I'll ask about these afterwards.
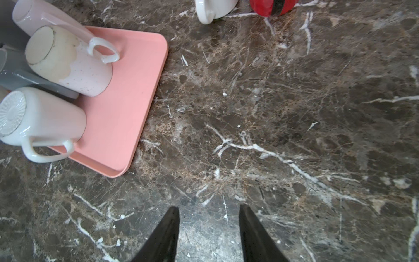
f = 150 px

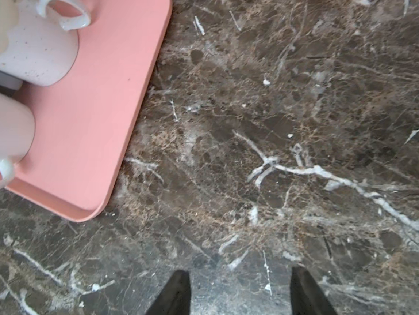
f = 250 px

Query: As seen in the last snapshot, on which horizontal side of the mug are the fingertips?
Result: right
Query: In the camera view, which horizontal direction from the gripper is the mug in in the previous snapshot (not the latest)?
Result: left
